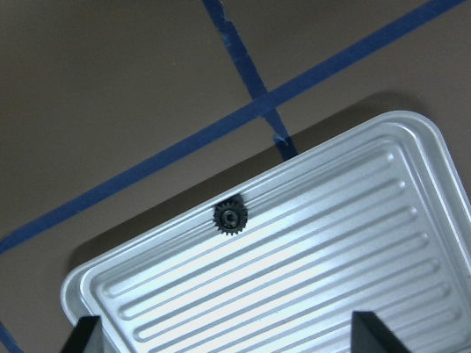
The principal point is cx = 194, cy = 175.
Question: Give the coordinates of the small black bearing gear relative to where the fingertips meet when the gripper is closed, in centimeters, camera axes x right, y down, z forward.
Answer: (1.1, -3.5, 9.2)

